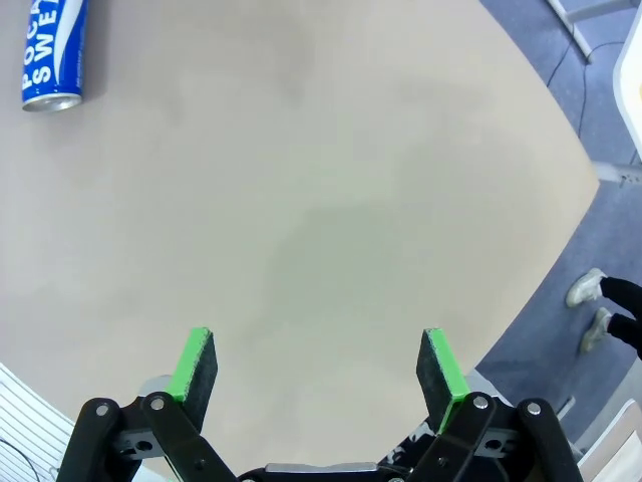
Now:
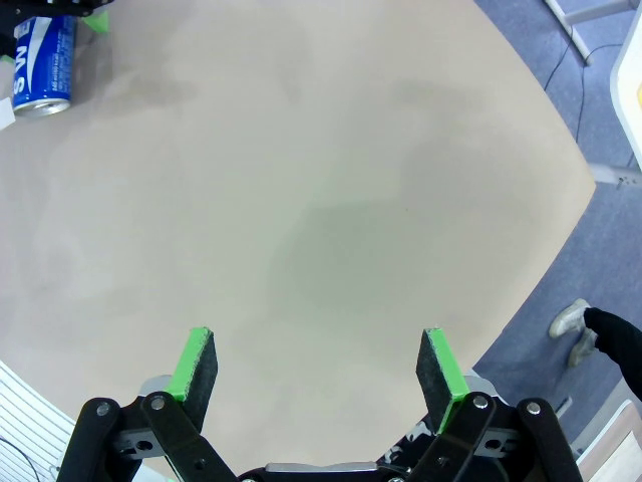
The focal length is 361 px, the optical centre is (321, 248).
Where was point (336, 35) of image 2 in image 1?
[335, 33]
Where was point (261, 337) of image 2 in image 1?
[260, 338]
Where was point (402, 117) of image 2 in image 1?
[403, 116]
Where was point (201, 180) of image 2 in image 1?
[199, 179]
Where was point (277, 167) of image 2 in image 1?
[276, 166]
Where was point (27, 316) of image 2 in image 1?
[26, 317]
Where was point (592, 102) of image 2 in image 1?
[594, 101]
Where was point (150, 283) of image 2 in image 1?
[149, 284]
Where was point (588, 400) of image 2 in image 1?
[591, 399]
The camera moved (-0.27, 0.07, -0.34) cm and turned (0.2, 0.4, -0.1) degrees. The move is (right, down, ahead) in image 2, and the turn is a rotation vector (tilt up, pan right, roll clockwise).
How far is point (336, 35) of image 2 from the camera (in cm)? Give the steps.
Same point in image 1: (335, 33)
Lens distortion: too large to triangulate
Depth by eye ~ 26.5 cm
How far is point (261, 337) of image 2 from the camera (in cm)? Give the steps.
Same point in image 1: (260, 338)
Lens distortion: small
Corrected for the turn = (260, 338) rotated by (-0.2, -0.4, 0.1) degrees = (257, 339)
Parallax in x = 257 - 261 = -4 px, too small to triangulate
Depth by eye ~ 31.2 cm
